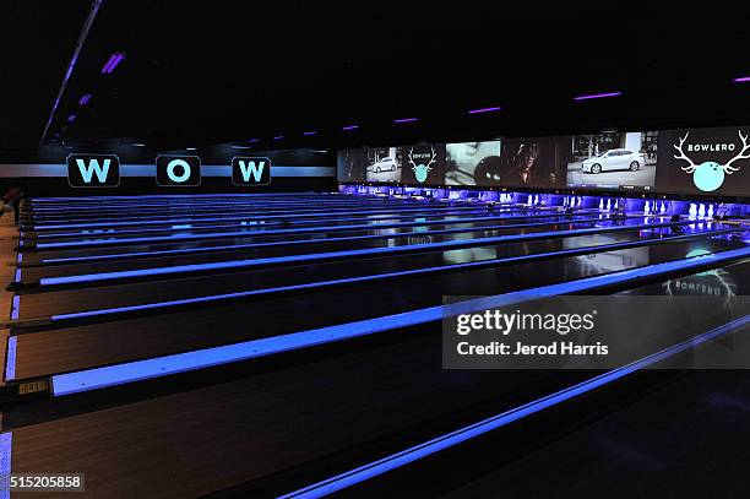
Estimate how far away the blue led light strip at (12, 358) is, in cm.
260.4
